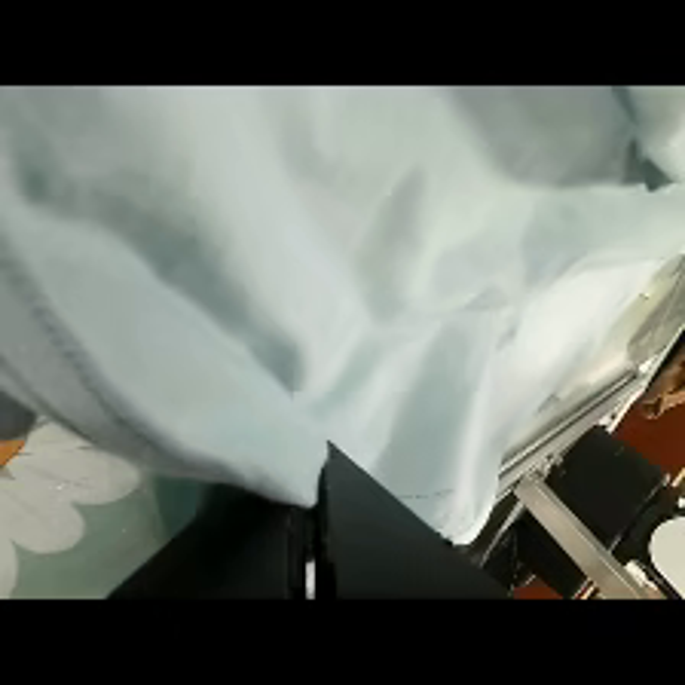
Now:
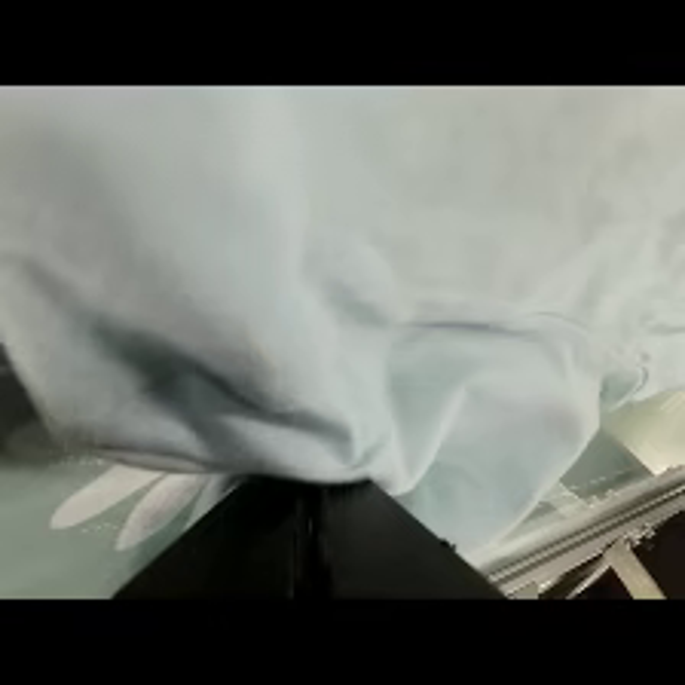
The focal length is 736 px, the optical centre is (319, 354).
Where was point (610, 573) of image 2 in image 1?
[526, 504]
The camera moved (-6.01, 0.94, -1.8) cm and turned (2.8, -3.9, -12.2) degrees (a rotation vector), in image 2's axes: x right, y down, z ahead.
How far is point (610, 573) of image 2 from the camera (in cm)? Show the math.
Same point in image 1: (526, 504)
Lens distortion: small
Without the rotation = (526, 504) rotated by (-2.8, 3.9, 12.2) degrees = (542, 592)
Shift in x = 542 − 610 = -68 px
Pixels from centre = 542 − 319 = 223 px
Depth = (focal length × move right − pixels from centre × move ahead) ÷ shift = (736 × (-6.01) − 223 × (-1.8)) ÷ (-68) = (-4423.36 − (-401.4)) ÷ (-68) = -4021.96 ÷ (-68) = 59.1 cm
